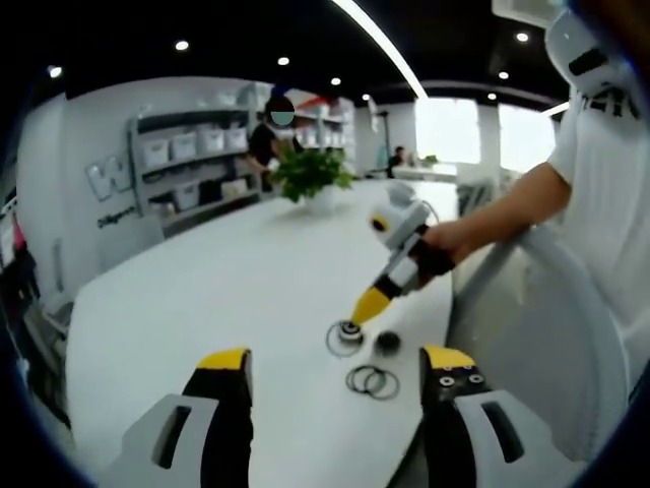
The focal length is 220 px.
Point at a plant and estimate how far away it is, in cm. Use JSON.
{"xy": [306, 172], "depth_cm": 84.7}
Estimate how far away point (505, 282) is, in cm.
24.2
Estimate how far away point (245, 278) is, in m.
0.50
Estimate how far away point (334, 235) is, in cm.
70.4
